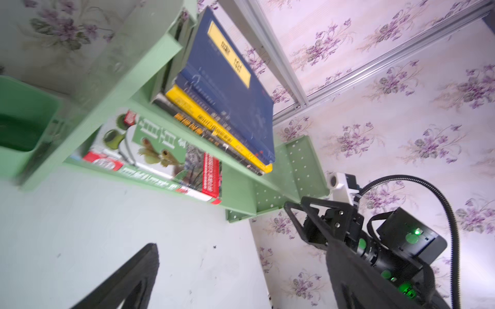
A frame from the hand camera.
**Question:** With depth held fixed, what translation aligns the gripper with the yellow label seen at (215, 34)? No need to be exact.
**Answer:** 4 centimetres left and 11 centimetres up

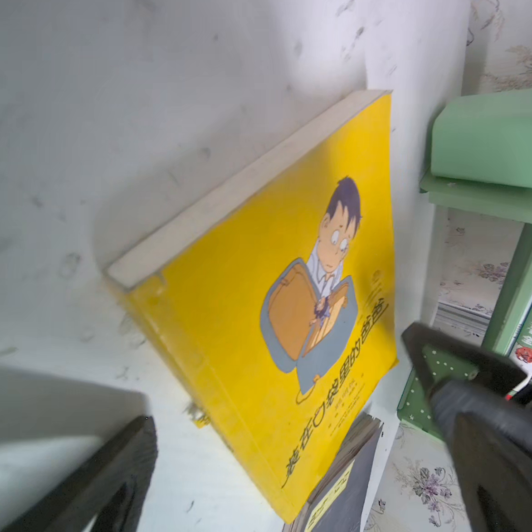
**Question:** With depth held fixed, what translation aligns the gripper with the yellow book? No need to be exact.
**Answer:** 2 centimetres left and 3 centimetres up

